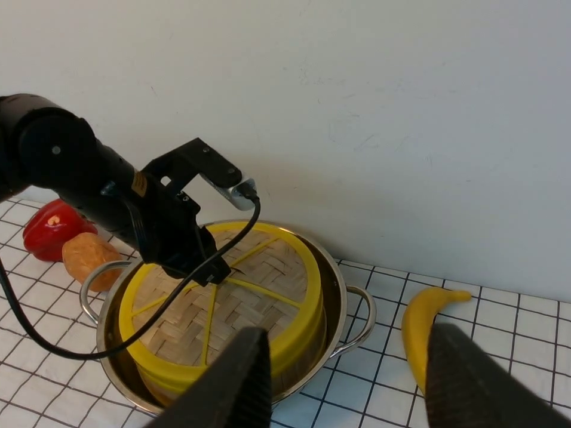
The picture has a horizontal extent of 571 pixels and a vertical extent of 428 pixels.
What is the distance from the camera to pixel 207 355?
547 mm

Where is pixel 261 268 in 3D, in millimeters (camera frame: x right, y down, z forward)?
(-28, 62, 623)

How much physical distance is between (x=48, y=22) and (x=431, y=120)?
0.458m

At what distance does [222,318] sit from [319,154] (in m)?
0.223

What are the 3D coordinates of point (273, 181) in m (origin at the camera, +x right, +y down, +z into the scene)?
(-0.016, -0.043, 0.706)

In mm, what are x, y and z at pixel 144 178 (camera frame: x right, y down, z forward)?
(-123, -31, 488)

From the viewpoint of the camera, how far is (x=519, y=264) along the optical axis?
2.135 ft

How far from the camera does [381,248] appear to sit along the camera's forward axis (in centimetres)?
71.8

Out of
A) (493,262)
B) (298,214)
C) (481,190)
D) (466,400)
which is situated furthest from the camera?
(298,214)

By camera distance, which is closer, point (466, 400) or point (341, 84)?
point (466, 400)

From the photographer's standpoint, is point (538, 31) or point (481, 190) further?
point (481, 190)

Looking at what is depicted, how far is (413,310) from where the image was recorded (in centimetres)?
64.5

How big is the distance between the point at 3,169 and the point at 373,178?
38.8 cm

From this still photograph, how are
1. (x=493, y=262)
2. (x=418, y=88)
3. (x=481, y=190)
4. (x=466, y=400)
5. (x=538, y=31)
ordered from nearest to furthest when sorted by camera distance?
(x=466, y=400), (x=538, y=31), (x=418, y=88), (x=481, y=190), (x=493, y=262)

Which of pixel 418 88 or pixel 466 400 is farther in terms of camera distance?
pixel 418 88

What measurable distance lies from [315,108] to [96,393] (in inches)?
16.66

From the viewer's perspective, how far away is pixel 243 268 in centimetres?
62.2

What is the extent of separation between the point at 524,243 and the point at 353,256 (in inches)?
8.89

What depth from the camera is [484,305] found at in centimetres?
67.3

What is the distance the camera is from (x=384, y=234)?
69.9 centimetres

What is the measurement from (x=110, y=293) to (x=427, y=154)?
0.400 metres

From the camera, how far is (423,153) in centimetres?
59.4

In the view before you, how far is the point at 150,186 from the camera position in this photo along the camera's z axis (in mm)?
491
